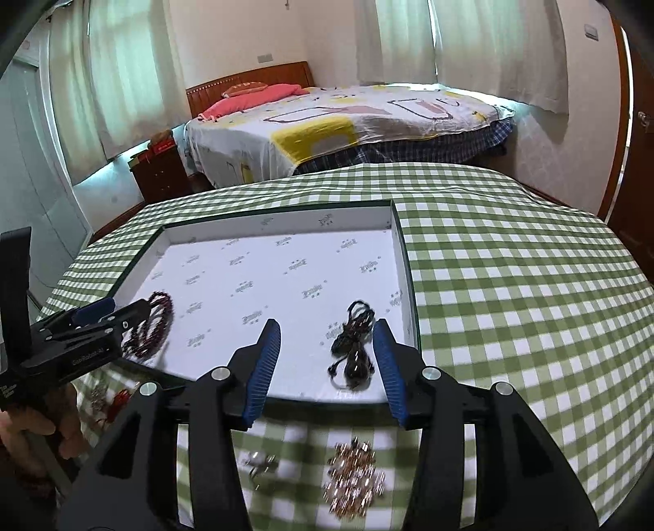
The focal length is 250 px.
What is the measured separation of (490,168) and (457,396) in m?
1.761

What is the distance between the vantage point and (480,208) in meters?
0.293

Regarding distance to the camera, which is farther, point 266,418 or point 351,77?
point 351,77

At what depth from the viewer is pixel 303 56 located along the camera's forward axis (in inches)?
83.96

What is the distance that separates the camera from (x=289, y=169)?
51.1cm

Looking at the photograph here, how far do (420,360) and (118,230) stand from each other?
0.735 metres

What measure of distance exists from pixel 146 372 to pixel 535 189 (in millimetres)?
1847

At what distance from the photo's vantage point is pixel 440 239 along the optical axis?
10.35 inches

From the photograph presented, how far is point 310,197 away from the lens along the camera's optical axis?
1.150ft

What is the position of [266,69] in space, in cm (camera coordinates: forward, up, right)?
(199.6, 202.4, -63.2)

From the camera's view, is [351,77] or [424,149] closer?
[424,149]

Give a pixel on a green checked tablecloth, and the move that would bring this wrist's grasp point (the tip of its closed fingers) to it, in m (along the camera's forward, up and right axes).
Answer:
[511,294], offset (0.061, 0.007, 0.172)

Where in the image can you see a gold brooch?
(354, 482)

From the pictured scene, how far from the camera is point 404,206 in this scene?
309mm

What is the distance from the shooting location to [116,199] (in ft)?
5.816

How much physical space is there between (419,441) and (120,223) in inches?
110.04

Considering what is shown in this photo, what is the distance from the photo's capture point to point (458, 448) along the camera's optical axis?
4.4 centimetres

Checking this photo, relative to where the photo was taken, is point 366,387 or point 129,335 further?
point 129,335

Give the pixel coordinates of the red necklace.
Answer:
[153,325]

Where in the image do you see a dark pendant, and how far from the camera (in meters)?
(354,347), 0.173 meters

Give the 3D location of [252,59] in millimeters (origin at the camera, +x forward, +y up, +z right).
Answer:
(1895, 2130, -781)
